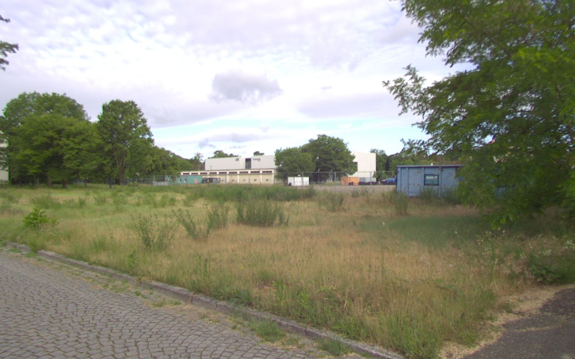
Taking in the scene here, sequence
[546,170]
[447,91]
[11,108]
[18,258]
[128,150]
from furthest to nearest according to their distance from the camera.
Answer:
[11,108] → [128,150] → [447,91] → [18,258] → [546,170]

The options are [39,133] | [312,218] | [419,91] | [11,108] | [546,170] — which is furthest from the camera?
[11,108]

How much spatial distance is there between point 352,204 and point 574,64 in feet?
42.0

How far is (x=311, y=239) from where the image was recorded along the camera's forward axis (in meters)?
9.58

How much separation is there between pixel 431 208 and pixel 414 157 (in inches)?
317

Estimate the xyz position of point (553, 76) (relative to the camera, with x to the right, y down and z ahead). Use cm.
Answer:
(369, -138, 572)

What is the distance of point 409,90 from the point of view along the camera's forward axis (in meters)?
9.80

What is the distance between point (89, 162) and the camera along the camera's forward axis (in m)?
53.3

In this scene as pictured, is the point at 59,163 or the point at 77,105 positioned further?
the point at 77,105

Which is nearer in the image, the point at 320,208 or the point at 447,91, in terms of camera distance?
the point at 447,91

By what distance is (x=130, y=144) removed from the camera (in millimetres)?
50393

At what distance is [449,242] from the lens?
800 cm

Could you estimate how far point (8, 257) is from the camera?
28.7 ft

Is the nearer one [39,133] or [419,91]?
[419,91]

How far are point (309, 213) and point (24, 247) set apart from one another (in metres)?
10.1

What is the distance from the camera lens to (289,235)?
34.1 ft

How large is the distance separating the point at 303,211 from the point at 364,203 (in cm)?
274

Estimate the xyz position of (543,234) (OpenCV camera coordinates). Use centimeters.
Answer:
(478, 99, 775)

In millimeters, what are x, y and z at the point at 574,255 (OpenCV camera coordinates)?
(4153, 1072, 6012)

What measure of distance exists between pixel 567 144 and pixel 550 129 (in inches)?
51.4

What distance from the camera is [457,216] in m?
11.6

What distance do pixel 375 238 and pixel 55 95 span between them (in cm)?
8311

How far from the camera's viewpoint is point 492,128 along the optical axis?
8603 mm
